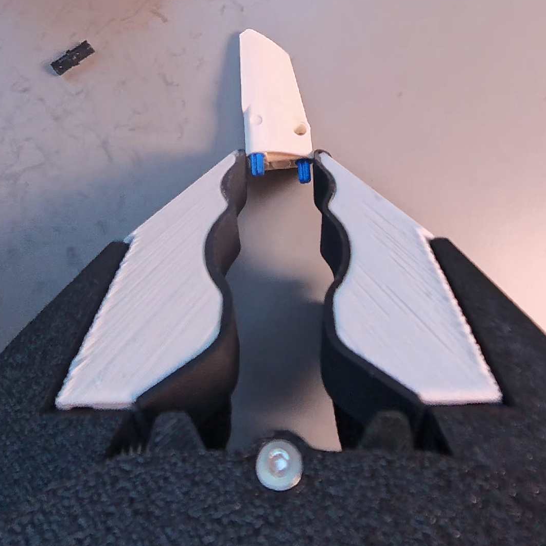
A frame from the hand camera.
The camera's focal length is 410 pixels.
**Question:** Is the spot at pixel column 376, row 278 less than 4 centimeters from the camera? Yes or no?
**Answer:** No

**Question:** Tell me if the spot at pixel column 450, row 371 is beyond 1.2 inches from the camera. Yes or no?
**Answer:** Yes

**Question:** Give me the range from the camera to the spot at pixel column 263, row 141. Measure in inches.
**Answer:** ~5.3 inches

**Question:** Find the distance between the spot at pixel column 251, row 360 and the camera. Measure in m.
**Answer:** ~0.153 meters

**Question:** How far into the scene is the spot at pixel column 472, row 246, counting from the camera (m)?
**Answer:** ~0.156 meters

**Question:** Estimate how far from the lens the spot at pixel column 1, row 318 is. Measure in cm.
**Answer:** ~14.8 centimeters

